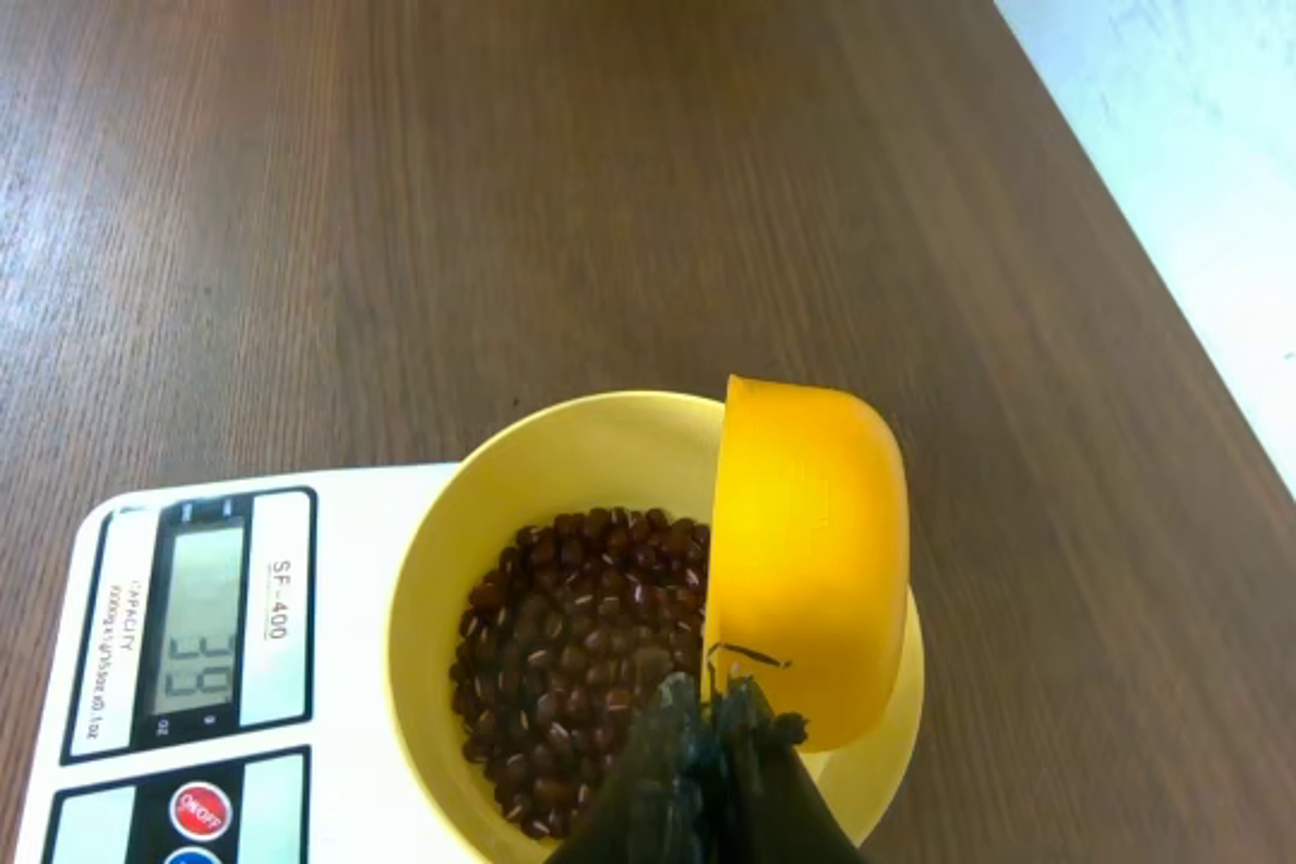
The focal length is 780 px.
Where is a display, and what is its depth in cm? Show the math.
Position in the image: (200, 627)
Edge pixels: (191, 709), (205, 530)
Apparent span = sqrt((205 - 191)**2 + (709 - 530)**2) = 180 px
Actual span ~ 4.9 cm
Distance from the camera = focal length * actual span / apparent span = 780 * 4.9 / 180 = 21.2 cm
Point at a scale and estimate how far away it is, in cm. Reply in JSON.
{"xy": [222, 757], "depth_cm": 19.1}
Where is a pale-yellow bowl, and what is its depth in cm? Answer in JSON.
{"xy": [620, 447], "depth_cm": 21.1}
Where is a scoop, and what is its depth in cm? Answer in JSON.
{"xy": [812, 529], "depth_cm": 12.6}
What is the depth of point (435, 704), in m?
0.175
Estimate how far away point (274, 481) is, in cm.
23.0
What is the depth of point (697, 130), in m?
0.401
